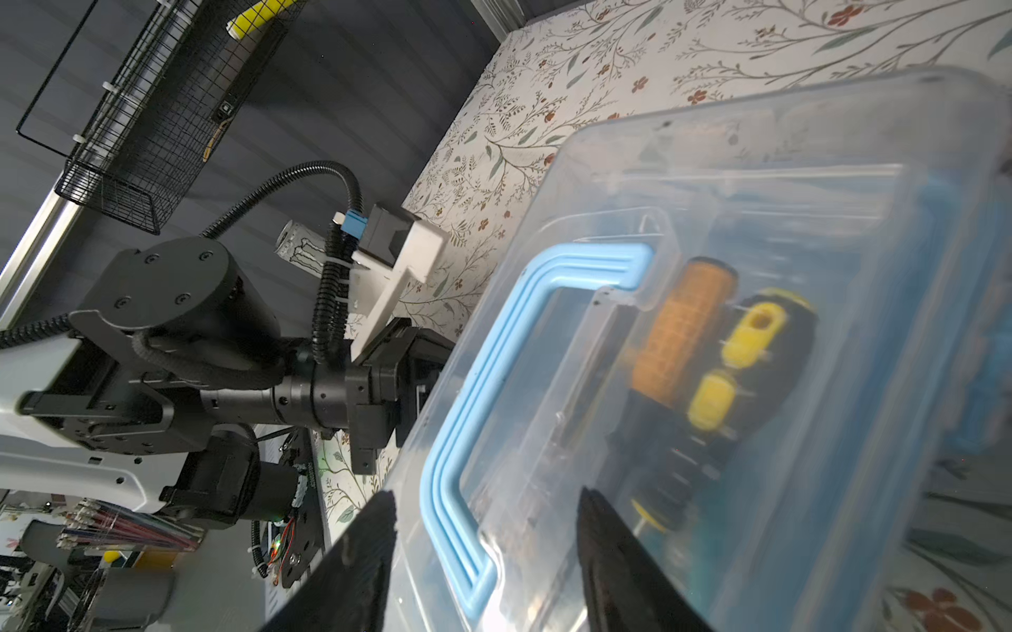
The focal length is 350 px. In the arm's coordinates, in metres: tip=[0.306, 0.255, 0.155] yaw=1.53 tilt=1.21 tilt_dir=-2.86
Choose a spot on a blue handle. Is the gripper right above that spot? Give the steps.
Blue handle: at (585, 266)
Going straight down, the gripper lands at: (667, 544)
Gap right in the picture ≈ 0.031 m, after correcting for the viewing angle (in raw pixels, the point is left of the landing spot)
Gap up in the picture ≈ 0.081 m
Picture right, in the arm's axes = (cos(yaw), sin(yaw)) = (cos(1.53), sin(1.53)) = (0.041, 0.999)
Picture up, in the arm's axes = (-sin(yaw), cos(yaw)) = (-0.999, 0.041)
Move = gap right · picture right + gap up · picture up = 0.031 · (0.041, 0.999) + 0.081 · (-0.999, 0.041) = (-0.080, 0.034) m
New position = tip + move = (0.306, 0.255) + (-0.080, 0.034) = (0.226, 0.289) m
Length of the move = √((-0.080)² + 0.034²) = 0.087 m
Lined up (within 0.02 m)? 0.087 ≥ 0.02, so no
